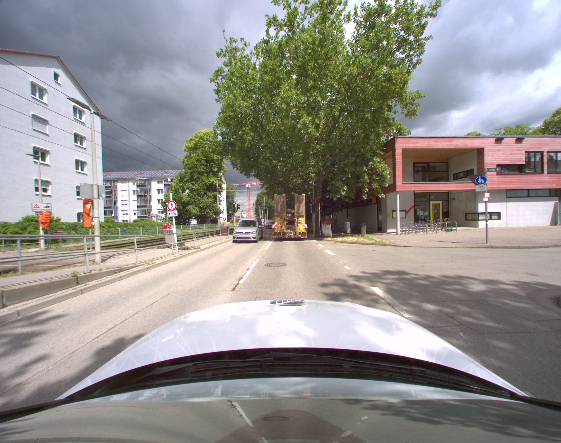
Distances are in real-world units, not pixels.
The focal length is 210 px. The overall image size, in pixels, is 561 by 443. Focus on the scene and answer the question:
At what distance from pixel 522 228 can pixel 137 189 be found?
72615mm

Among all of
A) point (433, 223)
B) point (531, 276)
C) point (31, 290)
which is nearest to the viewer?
point (31, 290)

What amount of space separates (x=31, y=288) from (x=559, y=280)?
10957mm

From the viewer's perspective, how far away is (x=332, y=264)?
23.5 ft

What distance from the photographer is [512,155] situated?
1756 centimetres

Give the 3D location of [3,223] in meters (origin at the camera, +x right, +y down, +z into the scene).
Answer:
(-17.88, 0.20, 13.37)

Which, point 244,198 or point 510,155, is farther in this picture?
point 244,198

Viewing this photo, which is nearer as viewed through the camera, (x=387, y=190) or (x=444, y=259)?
(x=444, y=259)

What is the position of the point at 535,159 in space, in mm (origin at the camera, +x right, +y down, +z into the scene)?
(21249, -5103, 17756)

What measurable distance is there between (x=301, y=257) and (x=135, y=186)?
6581 cm

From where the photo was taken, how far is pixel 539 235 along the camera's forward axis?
38.7 ft

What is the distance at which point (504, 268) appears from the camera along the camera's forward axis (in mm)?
5907

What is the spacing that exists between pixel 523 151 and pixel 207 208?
39936 millimetres

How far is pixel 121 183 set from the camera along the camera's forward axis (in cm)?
5825

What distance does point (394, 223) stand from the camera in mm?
20434

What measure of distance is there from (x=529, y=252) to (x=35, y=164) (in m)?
33.4

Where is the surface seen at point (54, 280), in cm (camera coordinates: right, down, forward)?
(-465, 119, 424)

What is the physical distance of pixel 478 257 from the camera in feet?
24.7

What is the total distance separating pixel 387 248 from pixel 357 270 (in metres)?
5.21

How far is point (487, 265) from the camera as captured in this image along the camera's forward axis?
6.42 metres

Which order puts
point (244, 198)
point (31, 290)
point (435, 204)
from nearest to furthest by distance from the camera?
point (31, 290) < point (435, 204) < point (244, 198)

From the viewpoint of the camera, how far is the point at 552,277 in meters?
5.04
